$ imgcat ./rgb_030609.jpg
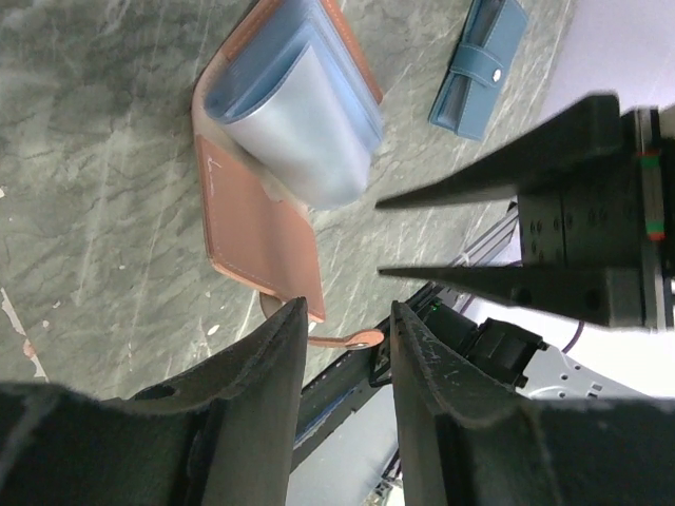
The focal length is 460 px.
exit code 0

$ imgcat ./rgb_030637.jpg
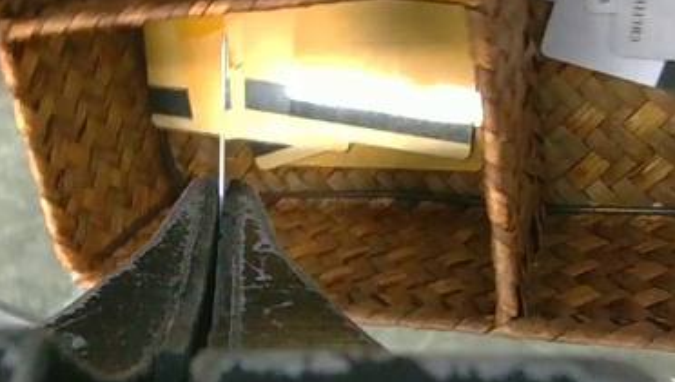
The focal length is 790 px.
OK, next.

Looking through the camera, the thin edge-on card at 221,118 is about 30.4 cm away.
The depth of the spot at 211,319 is 8.5 cm.
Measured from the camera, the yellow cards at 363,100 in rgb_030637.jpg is 27.9 cm away.
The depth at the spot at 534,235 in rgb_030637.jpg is 25.6 cm.
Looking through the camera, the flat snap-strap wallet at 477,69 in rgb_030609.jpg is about 33.4 cm away.
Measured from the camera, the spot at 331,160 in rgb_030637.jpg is 29.9 cm away.
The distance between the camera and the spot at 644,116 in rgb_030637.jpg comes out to 25.4 cm.
